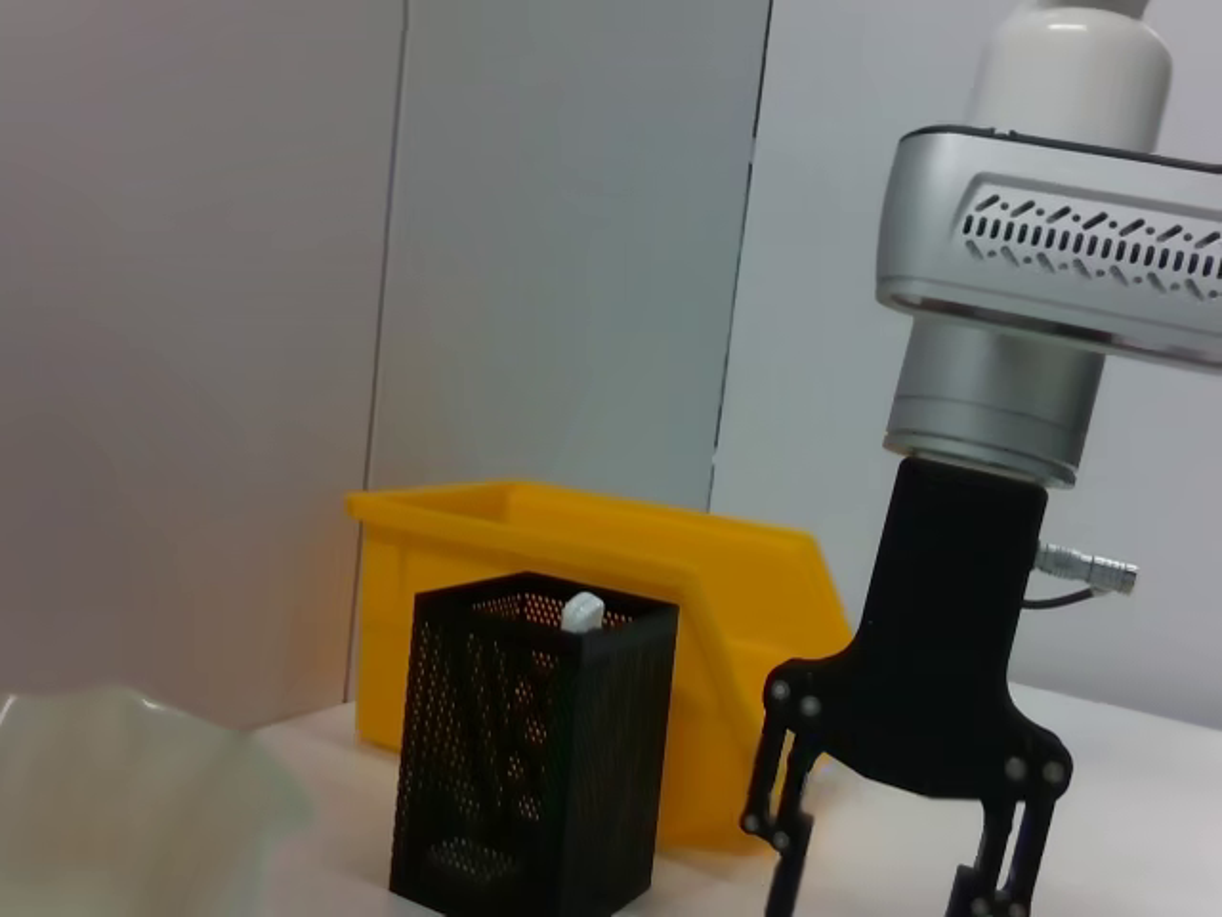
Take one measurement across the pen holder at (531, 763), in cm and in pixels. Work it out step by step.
Real size ≈ 9.6 cm
Edge pixels: (402, 735), (662, 762)
Size in the image = sqrt((662 - 402)^2 + (762 - 735)^2) = 261 px
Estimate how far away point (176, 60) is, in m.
0.481
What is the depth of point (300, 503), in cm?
57.4
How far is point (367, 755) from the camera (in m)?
0.552
